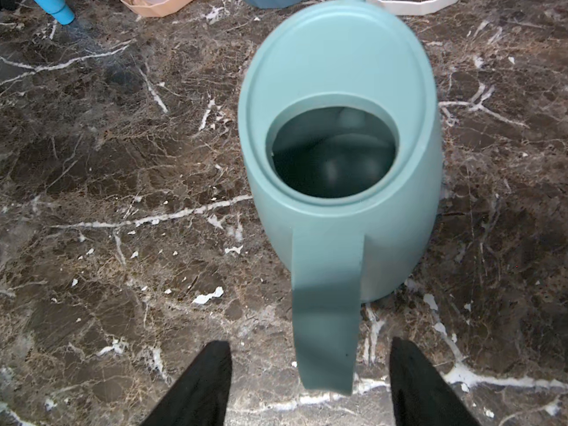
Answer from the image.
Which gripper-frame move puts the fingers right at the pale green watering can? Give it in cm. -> Right: 1.8 cm, up: 8.2 cm, forward: 6.8 cm
